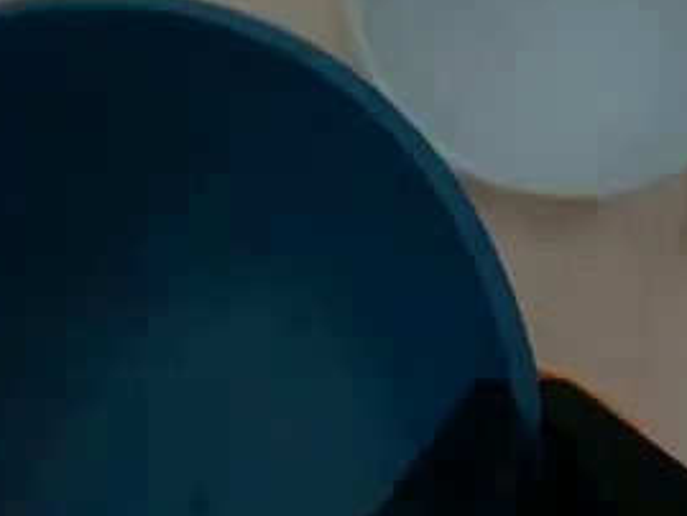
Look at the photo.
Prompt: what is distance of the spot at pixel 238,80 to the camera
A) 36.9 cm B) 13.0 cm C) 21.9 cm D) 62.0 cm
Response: B

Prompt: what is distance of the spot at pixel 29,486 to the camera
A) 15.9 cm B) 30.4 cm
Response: A

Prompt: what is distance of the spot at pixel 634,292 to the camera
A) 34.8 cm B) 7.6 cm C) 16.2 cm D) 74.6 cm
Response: A

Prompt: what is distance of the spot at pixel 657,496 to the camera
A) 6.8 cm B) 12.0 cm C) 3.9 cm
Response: A

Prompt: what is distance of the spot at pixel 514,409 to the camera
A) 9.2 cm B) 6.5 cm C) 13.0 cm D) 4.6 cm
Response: A

